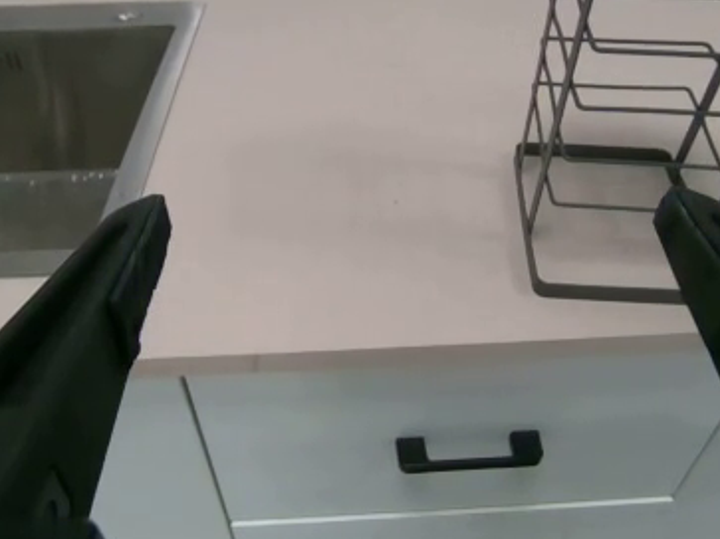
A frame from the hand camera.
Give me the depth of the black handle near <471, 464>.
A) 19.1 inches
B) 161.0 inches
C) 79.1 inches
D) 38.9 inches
A
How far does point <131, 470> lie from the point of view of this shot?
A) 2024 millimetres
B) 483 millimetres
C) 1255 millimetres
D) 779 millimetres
B
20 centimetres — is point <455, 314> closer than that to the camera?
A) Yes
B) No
B
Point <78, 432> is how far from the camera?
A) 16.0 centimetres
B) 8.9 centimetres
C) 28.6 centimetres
B
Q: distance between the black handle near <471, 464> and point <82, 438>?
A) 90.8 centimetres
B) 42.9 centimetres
B
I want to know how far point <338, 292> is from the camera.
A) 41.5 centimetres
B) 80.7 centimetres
A
